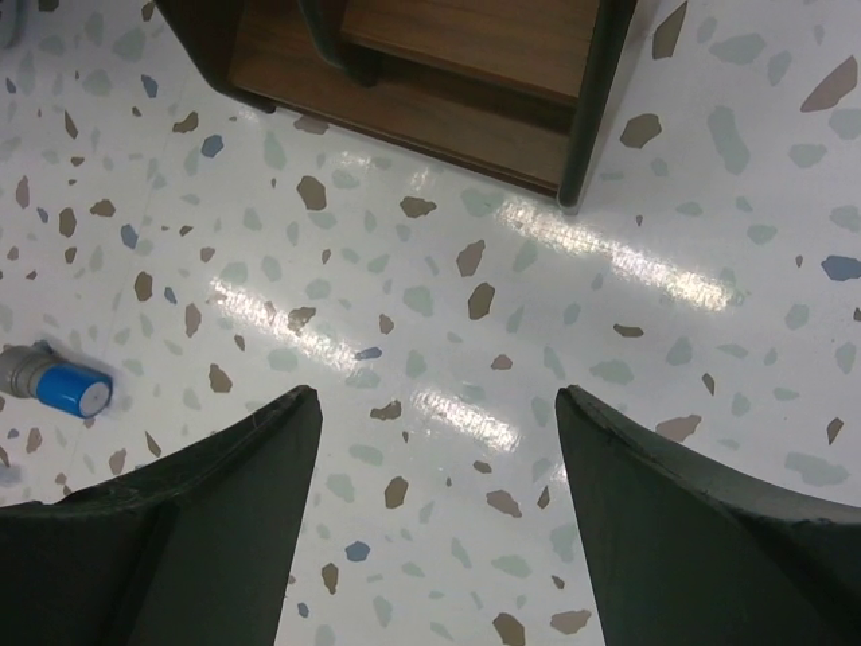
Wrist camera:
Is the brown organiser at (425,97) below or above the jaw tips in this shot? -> In the shot, the brown organiser at (425,97) is above the jaw tips.
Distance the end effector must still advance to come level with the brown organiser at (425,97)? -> 0.143 m in the pointing direction.
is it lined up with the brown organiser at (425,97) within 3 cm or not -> yes
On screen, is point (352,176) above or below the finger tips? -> In the photo, point (352,176) is above the finger tips.
